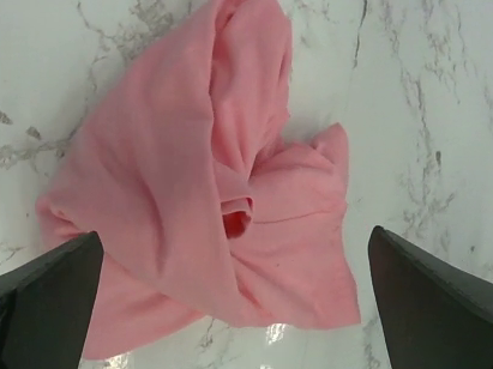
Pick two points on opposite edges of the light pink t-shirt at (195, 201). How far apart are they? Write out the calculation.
True size ≈ 17.4 cm
Edge pixels: (173, 31), (210, 314)
Apparent size = √((210 − 173)² + (314 − 31)²) = 285 px
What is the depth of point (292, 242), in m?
0.32
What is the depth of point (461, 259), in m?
0.43
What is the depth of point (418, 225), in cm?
40.9
